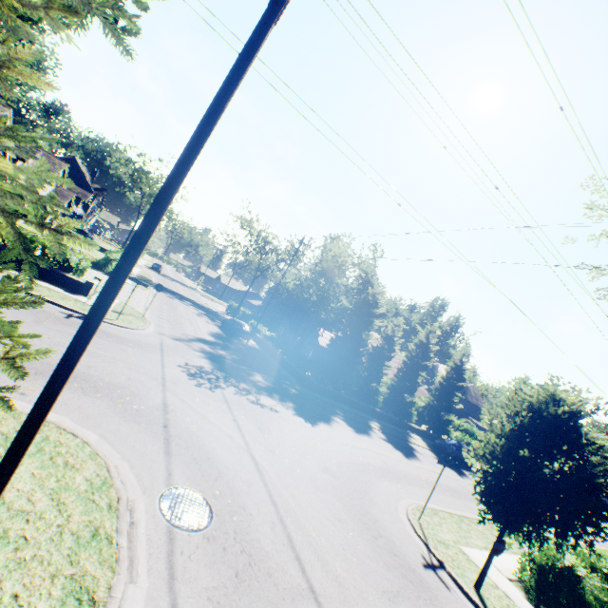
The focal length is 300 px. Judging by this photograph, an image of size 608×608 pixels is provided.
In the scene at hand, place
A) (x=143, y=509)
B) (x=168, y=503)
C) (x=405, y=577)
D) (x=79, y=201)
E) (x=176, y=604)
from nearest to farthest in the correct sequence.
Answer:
(x=176, y=604) → (x=143, y=509) → (x=168, y=503) → (x=405, y=577) → (x=79, y=201)

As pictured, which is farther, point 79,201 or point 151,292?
point 79,201

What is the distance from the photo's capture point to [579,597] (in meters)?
8.89

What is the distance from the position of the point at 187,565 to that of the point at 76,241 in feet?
17.2

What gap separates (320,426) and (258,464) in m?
7.70

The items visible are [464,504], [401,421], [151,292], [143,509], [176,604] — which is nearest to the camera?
[176,604]

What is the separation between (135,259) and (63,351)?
7730 millimetres

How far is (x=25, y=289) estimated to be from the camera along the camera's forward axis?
364 centimetres

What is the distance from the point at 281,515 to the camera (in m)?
7.34

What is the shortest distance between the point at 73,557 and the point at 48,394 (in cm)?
220

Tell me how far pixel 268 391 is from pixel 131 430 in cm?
1040

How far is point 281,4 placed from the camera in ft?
14.9

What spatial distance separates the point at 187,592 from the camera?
178 inches

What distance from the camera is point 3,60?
203cm

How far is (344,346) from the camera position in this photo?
26281 mm

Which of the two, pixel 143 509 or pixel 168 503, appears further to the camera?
pixel 168 503

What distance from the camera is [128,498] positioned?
555 cm

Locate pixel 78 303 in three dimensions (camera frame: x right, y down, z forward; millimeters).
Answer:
(-11023, -23, 14852)

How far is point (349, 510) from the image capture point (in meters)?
9.20

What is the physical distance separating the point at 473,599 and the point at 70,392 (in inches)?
462

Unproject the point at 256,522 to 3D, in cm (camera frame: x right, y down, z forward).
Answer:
(-103, 480, 666)

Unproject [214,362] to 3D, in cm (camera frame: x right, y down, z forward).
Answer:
(-520, 338, 1761)
